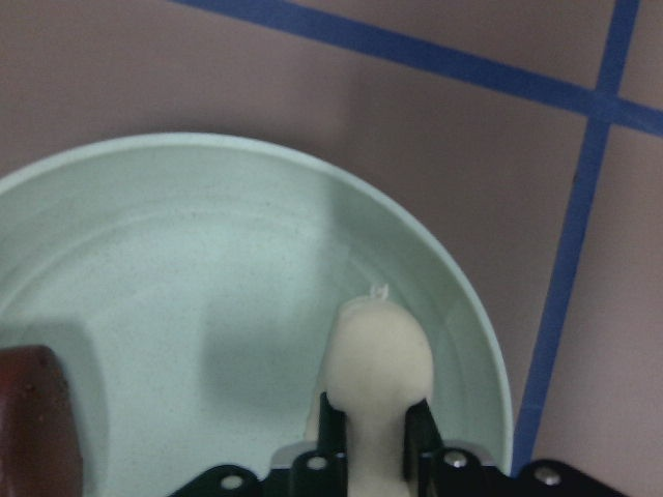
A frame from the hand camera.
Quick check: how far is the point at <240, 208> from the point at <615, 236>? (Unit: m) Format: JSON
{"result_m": 0.144}

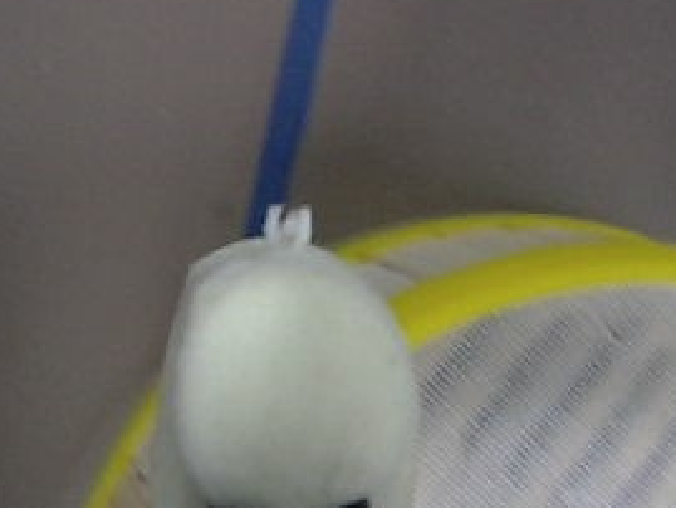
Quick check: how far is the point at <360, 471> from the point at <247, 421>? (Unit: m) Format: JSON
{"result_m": 0.016}

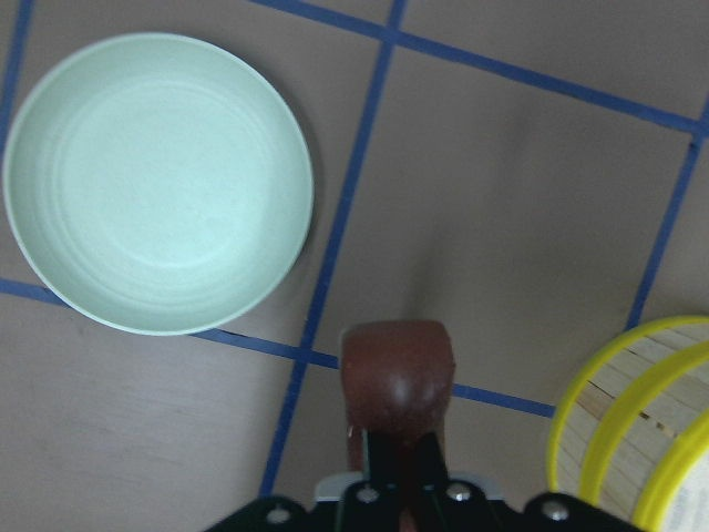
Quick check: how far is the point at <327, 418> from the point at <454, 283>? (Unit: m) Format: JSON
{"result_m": 0.143}

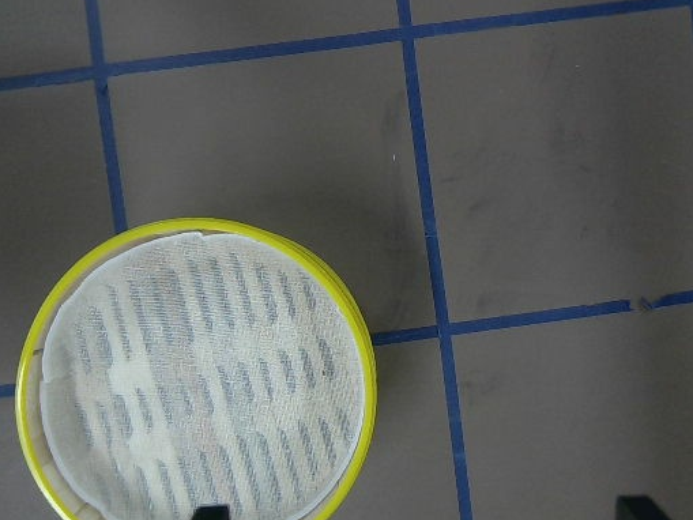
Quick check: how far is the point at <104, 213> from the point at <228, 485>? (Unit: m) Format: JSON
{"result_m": 0.235}

